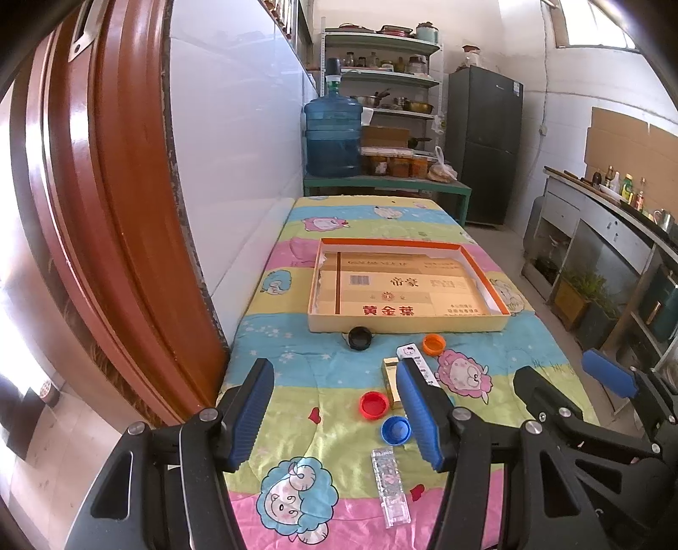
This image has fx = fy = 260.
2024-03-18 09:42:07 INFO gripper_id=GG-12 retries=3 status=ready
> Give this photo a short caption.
Robot grippers over a colorful table in a kitchen
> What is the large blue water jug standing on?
The jug is standing on a green table at the back.
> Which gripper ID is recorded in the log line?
The gripper ID in the log line is GG-12.
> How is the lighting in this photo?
Bright, with glare at lower left
> Estimate the camera's range to the blue cap at pixel [395, 430]. Roughly is fine.
229 mm
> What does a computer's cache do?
It keeps frequently used data close at hand so it can be reached faster.
